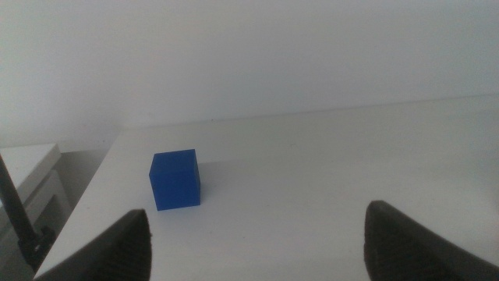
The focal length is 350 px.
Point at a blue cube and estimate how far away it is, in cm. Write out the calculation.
Position in the image: (174, 172)
Endpoints: (171, 152), (178, 207)
Apparent size = √((178 − 171)² + (207 − 152)²) = 55 px
True size ≈ 6.7 cm
Distance = focal length × true size ÷ apparent size = 350 × 6.7 ÷ 55 = 42.6 cm
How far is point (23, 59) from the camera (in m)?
0.583
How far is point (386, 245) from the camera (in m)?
0.101
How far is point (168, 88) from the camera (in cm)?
61.4
